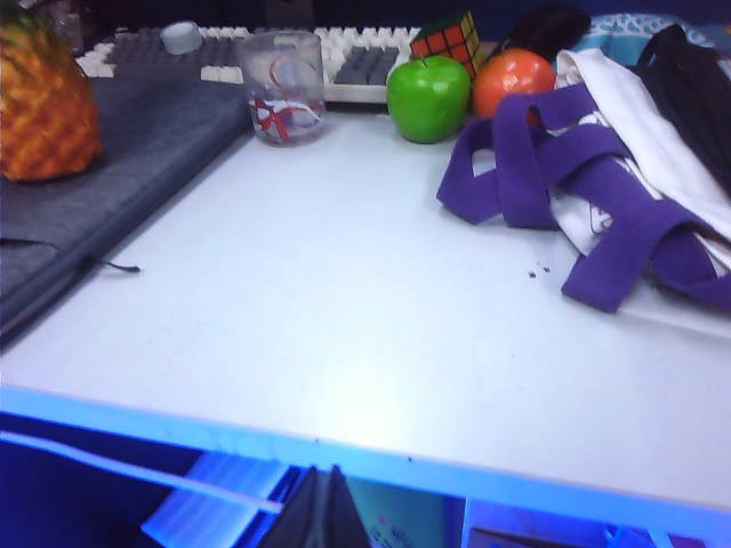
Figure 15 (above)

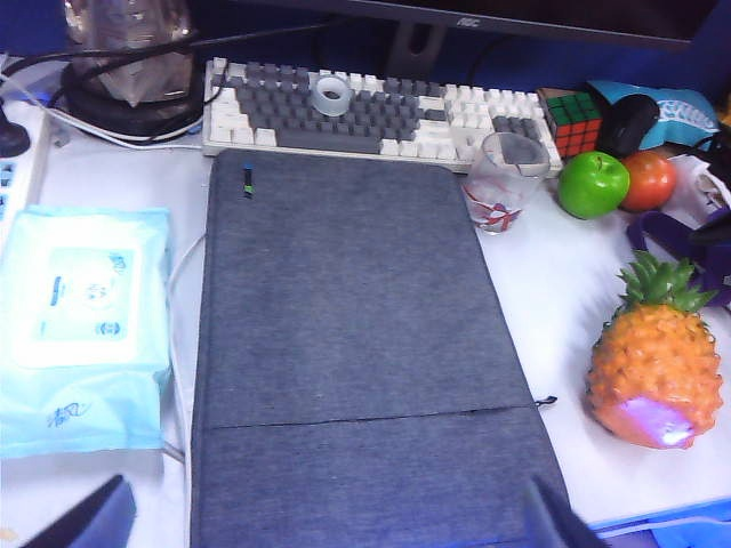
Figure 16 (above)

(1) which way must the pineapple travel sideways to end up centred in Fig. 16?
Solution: left
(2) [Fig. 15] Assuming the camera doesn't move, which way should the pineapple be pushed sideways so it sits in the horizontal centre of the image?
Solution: right
